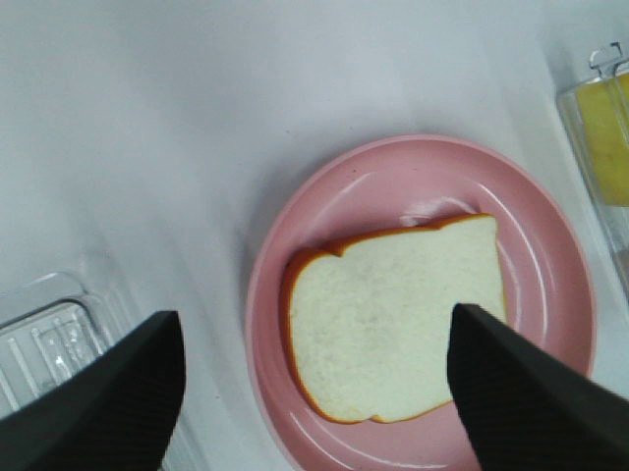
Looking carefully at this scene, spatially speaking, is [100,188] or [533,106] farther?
[533,106]

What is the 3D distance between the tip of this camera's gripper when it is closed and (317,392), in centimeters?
14.7

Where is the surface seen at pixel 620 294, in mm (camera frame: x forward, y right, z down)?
(339, 213, 56)

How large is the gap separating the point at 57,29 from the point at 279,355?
205 millimetres

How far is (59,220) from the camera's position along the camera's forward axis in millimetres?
248

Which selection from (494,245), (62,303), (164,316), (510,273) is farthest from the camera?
(510,273)

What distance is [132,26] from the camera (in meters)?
0.260

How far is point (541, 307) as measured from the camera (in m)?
0.307

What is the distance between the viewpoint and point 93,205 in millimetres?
252

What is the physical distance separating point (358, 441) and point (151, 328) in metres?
0.211

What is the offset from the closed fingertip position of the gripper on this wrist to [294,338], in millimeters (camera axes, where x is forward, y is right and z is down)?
(132, -10, 33)

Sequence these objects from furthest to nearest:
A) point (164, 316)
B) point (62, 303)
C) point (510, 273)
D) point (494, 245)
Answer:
point (510, 273), point (494, 245), point (62, 303), point (164, 316)

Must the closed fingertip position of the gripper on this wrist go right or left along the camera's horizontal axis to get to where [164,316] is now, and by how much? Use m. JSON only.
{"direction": "left", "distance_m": 0.034}

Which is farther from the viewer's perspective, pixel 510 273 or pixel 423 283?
pixel 510 273

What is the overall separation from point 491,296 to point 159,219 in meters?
0.192

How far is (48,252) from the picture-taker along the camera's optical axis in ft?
0.806

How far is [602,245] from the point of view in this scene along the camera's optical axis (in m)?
0.336

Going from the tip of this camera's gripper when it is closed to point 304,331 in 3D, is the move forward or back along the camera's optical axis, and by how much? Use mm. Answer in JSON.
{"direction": "forward", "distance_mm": 133}

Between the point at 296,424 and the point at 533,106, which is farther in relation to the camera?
the point at 533,106

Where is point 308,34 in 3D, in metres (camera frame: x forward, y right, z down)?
(0.286, -0.003, -0.105)

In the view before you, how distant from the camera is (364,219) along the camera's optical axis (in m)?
0.283

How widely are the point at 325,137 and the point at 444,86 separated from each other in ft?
0.284

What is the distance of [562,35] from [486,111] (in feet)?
0.270

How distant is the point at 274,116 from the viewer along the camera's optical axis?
0.278 metres

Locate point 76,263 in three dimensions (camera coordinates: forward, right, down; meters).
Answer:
(0.248, -0.120, 0.025)

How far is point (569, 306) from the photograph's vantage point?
29.9 cm

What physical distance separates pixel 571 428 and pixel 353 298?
0.193 m
